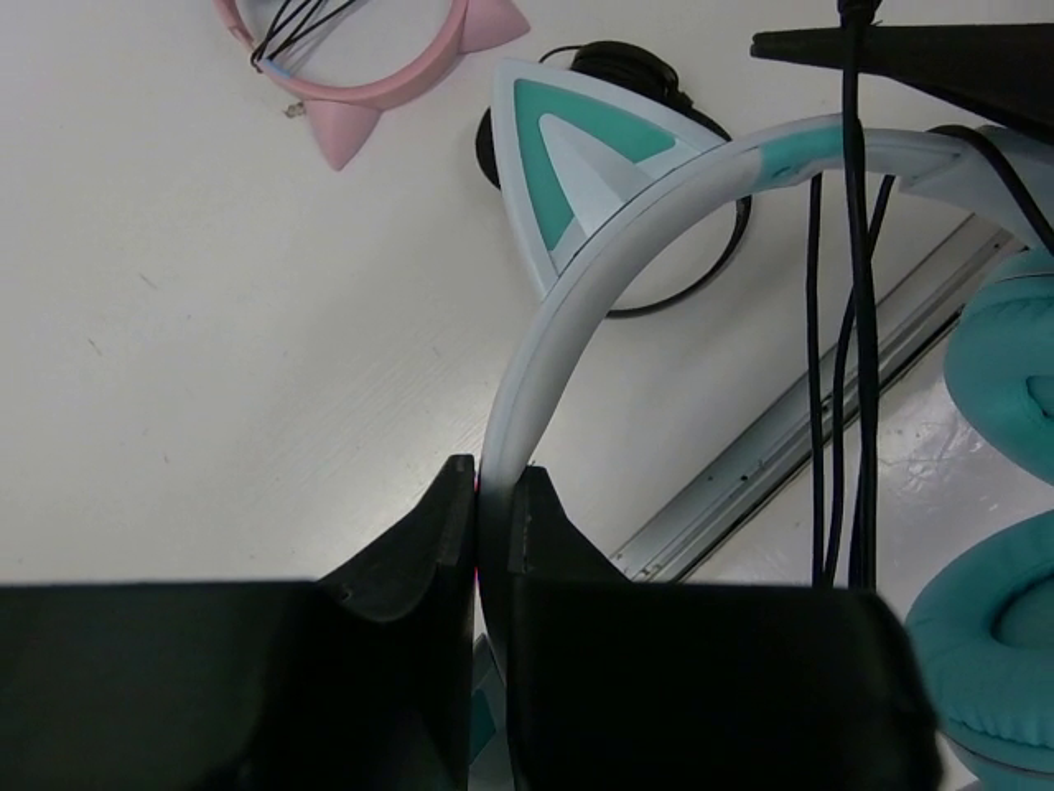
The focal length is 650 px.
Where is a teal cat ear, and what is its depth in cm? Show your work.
Pixel: (583, 144)
Opposite edges: (501, 63), (622, 204)
Span in pixels = √((622 - 501)² + (204 - 63)²) = 186 px
Real span ≈ 4.0 cm
Distance = focal length × real span / span in pixels = 650 × 4.0 / 186 = 14.0 cm
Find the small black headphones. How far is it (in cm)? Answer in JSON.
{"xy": [620, 65], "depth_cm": 37.9}
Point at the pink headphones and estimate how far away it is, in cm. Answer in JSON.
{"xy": [341, 114], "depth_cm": 44.4}
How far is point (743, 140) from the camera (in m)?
0.134
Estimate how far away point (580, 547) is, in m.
0.094
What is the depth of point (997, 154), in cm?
12.8
